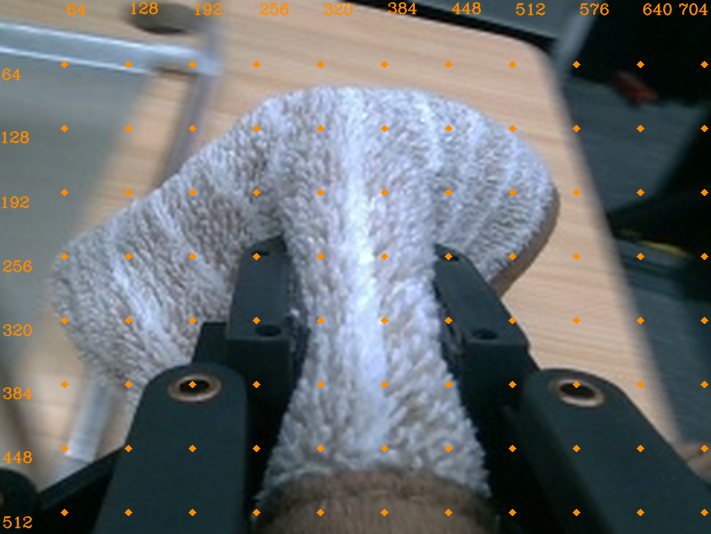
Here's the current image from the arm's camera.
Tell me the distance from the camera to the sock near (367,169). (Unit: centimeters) 11.9 cm
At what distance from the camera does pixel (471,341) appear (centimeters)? 8.2 cm
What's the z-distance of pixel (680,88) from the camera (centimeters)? 193.2 cm
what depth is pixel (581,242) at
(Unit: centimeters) 30.0 cm
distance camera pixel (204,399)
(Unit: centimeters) 7.0 cm
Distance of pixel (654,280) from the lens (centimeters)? 131.7 cm
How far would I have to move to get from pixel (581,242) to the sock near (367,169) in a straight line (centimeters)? 20.8 cm
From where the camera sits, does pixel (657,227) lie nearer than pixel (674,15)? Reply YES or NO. YES
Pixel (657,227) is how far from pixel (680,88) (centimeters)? 87.4 cm
